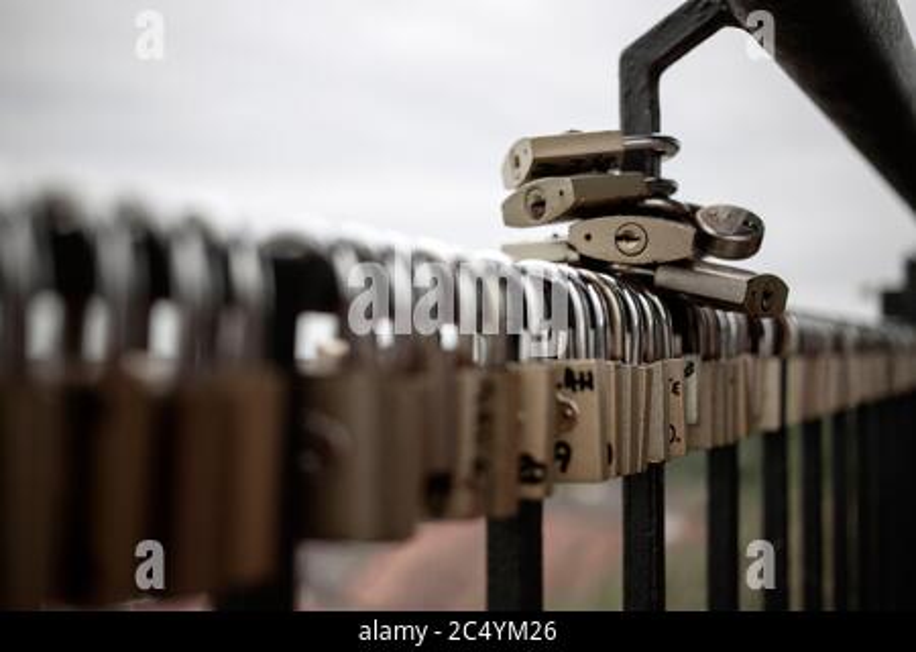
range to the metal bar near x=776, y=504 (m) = 0.911
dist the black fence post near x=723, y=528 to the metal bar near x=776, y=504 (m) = 0.098
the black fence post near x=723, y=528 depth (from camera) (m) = 0.822
